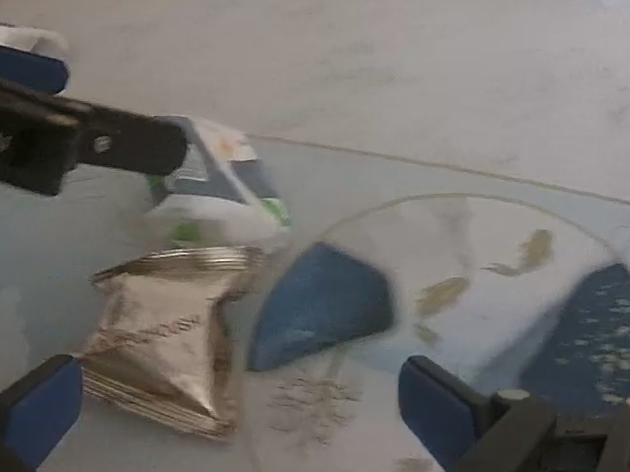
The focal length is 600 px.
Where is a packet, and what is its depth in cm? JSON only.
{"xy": [156, 355], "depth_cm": 28.1}
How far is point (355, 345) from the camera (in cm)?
30.8
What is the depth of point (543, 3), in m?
0.517
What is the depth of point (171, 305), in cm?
28.9
